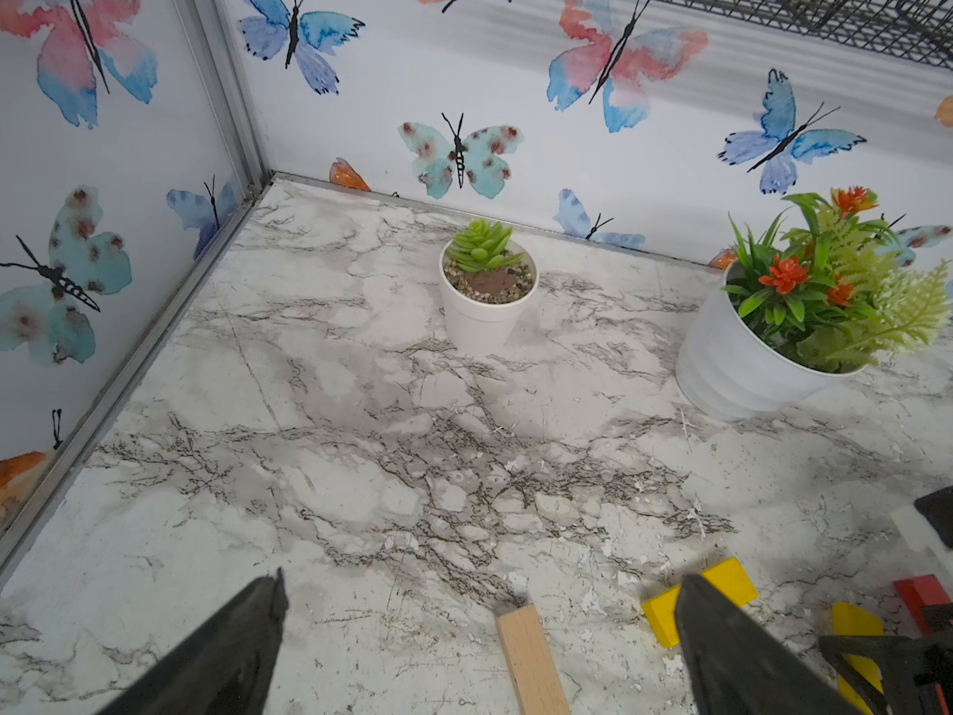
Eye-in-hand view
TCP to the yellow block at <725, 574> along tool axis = 0.15 meters
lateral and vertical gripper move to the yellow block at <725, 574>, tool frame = 0.20 meters to the right / 0.20 meters down
